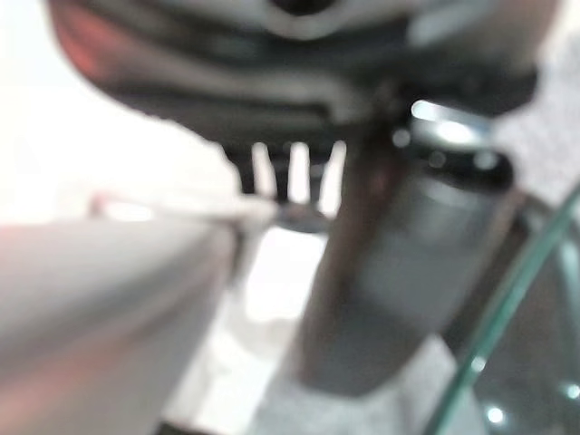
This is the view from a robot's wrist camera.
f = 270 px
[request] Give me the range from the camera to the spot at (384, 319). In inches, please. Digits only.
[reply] 2.5
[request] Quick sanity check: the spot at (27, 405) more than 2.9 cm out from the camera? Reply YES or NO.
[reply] YES
